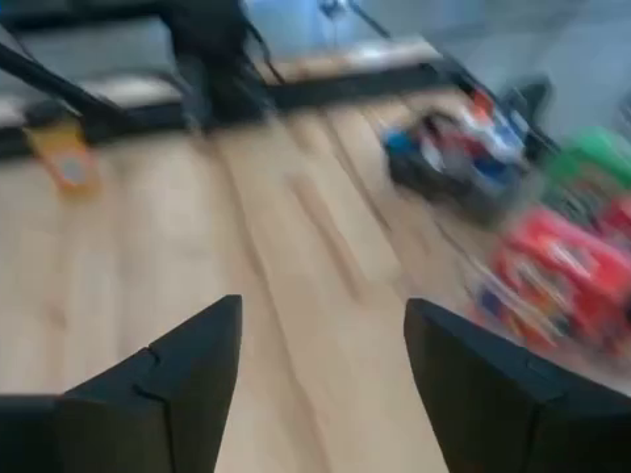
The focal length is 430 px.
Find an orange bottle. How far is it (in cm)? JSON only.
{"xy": [51, 124], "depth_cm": 43.2}
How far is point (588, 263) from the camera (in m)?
0.268
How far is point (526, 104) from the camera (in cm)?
60.7
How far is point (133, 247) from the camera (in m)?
0.442
